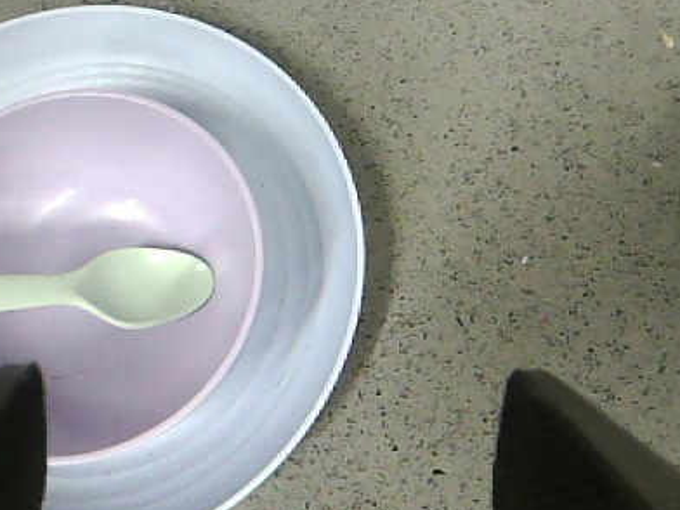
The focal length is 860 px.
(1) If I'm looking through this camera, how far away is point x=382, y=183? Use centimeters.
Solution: Roughly 37.1 cm
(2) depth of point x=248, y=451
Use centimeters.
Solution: Roughly 31.6 cm
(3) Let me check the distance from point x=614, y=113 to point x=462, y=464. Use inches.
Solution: Roughly 6.5 in
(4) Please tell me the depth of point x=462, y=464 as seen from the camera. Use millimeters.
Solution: Roughly 333 mm
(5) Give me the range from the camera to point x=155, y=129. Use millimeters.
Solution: Roughly 323 mm
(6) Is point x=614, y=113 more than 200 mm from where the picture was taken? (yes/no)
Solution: Yes
